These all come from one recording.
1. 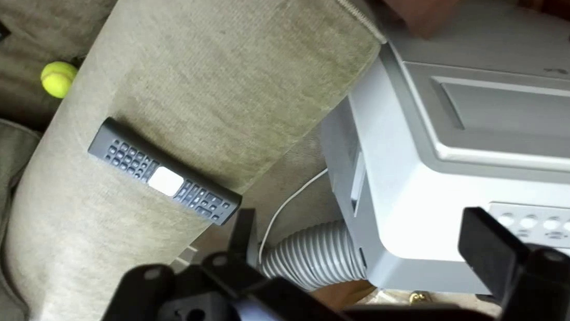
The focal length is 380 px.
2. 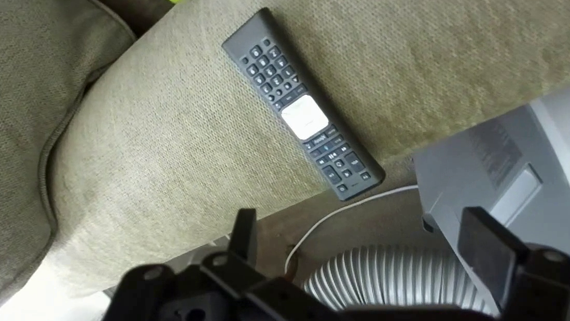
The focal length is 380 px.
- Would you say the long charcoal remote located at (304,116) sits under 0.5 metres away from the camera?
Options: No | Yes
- Yes
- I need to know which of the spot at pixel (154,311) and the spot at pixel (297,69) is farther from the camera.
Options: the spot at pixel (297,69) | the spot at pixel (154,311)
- the spot at pixel (297,69)
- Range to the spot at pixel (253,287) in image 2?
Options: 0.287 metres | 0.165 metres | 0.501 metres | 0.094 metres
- 0.094 metres
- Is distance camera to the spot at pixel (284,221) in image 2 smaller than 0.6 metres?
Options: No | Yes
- No
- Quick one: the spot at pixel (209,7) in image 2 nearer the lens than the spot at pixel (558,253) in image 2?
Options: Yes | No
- No
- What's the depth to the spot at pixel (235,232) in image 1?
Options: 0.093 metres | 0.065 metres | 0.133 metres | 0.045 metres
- 0.133 metres
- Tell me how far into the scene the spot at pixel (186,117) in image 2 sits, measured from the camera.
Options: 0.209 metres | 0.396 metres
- 0.396 metres
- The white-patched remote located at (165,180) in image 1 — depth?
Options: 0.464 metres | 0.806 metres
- 0.464 metres
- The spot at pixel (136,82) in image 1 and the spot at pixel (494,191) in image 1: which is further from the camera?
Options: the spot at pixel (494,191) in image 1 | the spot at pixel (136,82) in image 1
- the spot at pixel (136,82) in image 1
